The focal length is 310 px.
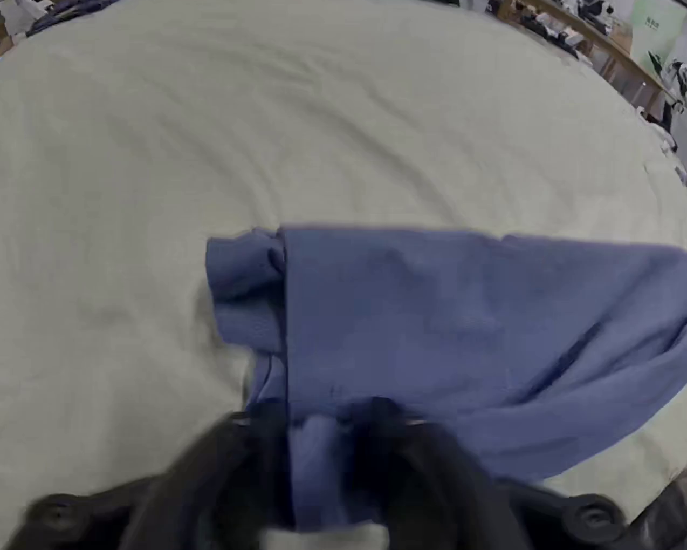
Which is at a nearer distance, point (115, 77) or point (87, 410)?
point (87, 410)

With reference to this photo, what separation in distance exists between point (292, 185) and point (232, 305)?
0.07m

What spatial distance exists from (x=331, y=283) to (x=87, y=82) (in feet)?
1.10

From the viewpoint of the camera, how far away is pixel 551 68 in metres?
0.48

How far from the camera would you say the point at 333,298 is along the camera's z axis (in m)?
0.15

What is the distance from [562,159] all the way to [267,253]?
30.4 centimetres

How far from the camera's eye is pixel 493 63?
370 millimetres

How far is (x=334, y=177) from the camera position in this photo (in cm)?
17.6

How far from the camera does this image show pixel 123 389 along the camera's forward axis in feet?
0.35

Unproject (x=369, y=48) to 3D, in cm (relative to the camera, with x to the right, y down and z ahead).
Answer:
(3.5, -26.3, 29.6)

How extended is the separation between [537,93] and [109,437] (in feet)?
1.87

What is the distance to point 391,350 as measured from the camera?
0.487 ft

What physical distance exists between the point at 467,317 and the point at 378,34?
39.3 cm

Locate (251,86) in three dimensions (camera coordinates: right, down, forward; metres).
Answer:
(-0.074, -0.157, 0.215)

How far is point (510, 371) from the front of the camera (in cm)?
16.2

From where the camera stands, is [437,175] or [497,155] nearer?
[437,175]

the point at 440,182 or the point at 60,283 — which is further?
the point at 440,182

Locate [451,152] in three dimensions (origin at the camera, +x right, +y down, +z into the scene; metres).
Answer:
(0.082, -0.091, 0.210)

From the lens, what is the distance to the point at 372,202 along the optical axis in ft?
0.56

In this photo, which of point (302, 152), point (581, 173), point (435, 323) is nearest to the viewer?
point (435, 323)

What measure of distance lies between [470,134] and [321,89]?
13.2 centimetres

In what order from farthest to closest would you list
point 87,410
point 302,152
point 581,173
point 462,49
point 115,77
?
point 462,49
point 581,173
point 115,77
point 302,152
point 87,410

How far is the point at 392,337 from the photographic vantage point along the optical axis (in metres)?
0.15
